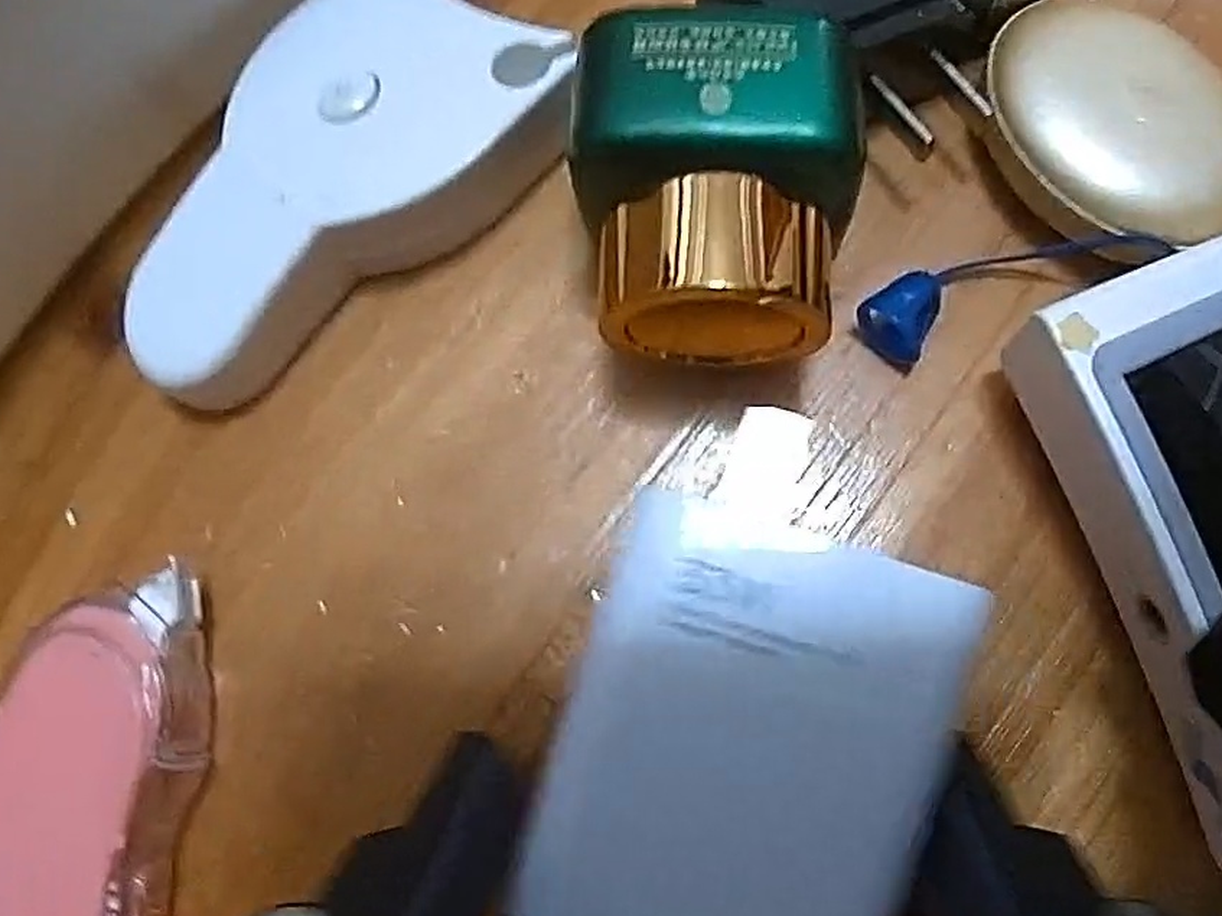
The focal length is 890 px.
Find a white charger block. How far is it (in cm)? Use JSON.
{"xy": [755, 736], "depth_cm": 10.1}
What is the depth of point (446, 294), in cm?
13.2
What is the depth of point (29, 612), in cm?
12.4
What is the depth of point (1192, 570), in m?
0.101
